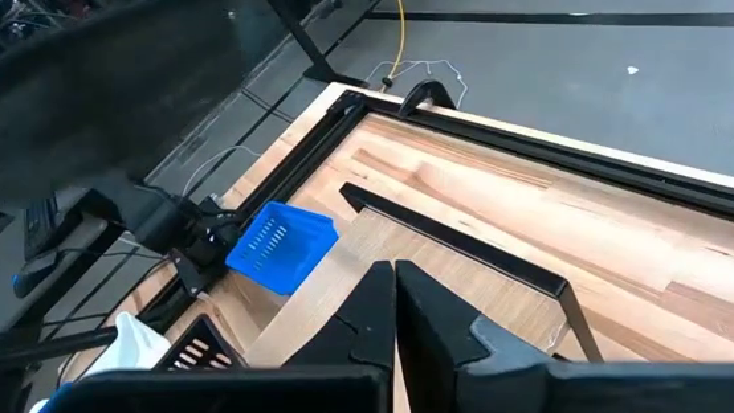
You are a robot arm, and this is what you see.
Input: checking depth order, pixel (394, 217) or pixel (259, 99) nearer the camera? Reply in plain English.
Output: From the camera's viewpoint, the closer of pixel (394, 217) and pixel (259, 99) is pixel (394, 217).
Input: camera to pixel (472, 88) distance pls
Reply in plain English.
Output: The distance from the camera to pixel (472, 88) is 2.222 m.
Input: Verify: pixel (516, 1) has smaller depth from the camera than pixel (414, 290). Return a boolean.
Output: false
